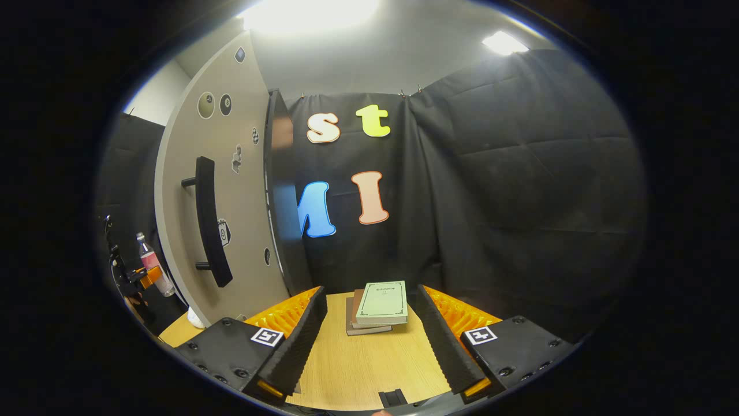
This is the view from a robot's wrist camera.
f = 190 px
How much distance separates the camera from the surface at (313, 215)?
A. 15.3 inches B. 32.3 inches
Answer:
B. 32.3 inches
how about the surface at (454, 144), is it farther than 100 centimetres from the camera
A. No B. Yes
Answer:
A. No
